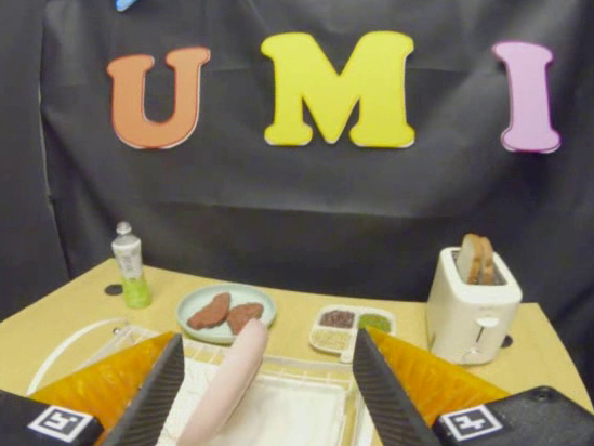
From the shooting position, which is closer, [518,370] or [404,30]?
[518,370]

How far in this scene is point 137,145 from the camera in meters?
0.833

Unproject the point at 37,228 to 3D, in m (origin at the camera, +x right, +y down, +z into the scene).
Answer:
(-0.806, 0.038, 0.869)

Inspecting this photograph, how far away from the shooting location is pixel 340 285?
878 mm

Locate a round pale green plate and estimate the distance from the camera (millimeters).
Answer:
[226, 293], 749 millimeters

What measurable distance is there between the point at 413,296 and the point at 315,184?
417mm

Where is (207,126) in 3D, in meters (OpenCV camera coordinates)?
(-0.215, -0.267, 0.793)

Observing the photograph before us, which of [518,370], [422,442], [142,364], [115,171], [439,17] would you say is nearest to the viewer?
[422,442]

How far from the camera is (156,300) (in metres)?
0.730

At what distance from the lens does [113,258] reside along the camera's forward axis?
3.226 feet

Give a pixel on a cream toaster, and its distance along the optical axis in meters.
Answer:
(472, 304), 0.483 meters

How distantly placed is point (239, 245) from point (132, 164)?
0.385 metres

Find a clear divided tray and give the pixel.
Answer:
(352, 329)

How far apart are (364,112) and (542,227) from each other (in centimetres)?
58.1

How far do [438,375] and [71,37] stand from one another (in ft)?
3.801

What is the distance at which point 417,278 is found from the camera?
839 millimetres

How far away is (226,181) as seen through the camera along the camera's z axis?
32.81 inches

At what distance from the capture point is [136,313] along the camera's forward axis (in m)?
0.666

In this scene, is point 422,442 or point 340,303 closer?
point 422,442

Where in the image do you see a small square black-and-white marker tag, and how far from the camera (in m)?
(63, 422), 0.059 m

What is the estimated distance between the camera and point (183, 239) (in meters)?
0.906
